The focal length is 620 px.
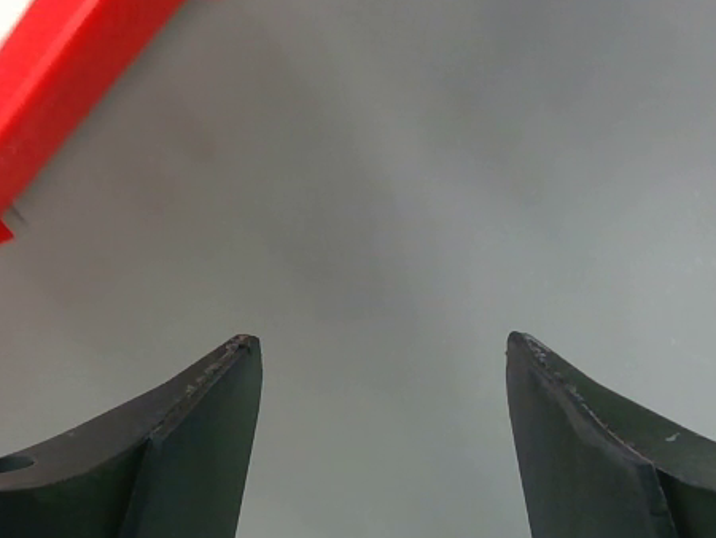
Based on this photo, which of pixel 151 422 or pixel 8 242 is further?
pixel 8 242

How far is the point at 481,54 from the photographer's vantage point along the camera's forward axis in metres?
0.198

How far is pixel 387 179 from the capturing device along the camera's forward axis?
222 millimetres

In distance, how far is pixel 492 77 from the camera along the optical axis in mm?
199

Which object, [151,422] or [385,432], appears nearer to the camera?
[151,422]

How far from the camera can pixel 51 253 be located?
280 millimetres

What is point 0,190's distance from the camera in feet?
0.805

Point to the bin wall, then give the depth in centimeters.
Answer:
(67, 46), 15.7 centimeters

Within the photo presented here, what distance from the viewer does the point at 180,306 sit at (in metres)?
0.269

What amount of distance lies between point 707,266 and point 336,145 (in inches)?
5.19

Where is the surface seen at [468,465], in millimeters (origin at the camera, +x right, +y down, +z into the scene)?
(46, 81, 254)

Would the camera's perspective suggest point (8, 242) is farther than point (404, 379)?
Yes

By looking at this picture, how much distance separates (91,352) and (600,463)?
26.4cm

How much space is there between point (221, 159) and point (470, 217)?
97 millimetres

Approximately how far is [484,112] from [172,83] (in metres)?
0.116

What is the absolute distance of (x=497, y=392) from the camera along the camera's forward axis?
238mm

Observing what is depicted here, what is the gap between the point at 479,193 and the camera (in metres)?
0.214

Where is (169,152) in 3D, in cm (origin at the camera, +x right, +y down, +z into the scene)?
(-7.3, -4.6, 24.4)
